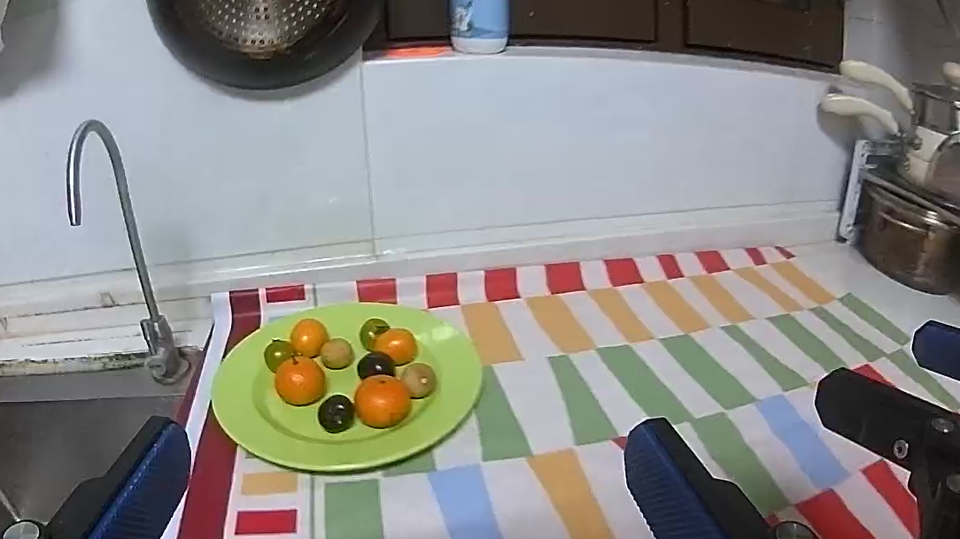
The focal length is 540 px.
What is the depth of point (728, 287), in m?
0.56
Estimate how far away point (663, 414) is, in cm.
38.6
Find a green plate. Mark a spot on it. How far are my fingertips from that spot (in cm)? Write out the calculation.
Where the fingertips would meet: at (406, 410), depth ≈ 13.1 cm
Green plate: at (282, 433), depth ≈ 38.2 cm
Forward = object depth - fingertip depth = 38.2 - 13.1 = 25.1 cm
Right of the fingertips ≈ -9.2 cm
Down from the fingertips ≈ 8.6 cm
Straight-line distance = √(forward² + right² + down²) = √(25.1² + (-9.2)² + 8.6²) = 28.1 cm
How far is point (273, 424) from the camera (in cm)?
39.3
